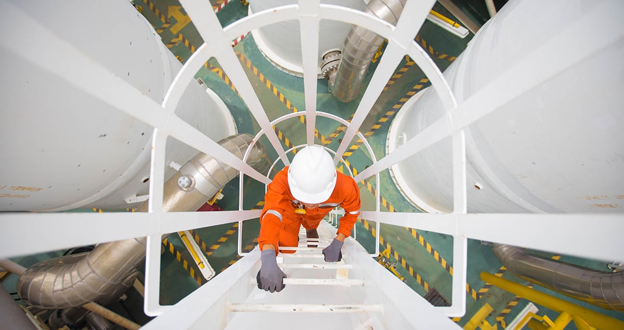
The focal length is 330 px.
In this image, is the white hard hat located at <312, 175> narrower than 0.13 metres? Yes or no?

No.

Please report the distance between the lens and the white hard hat located at <312, 175>. Use m. Number only.

1.43

How wide does the gray work glove located at <270, 273> measure? Use m. Number only.

0.11

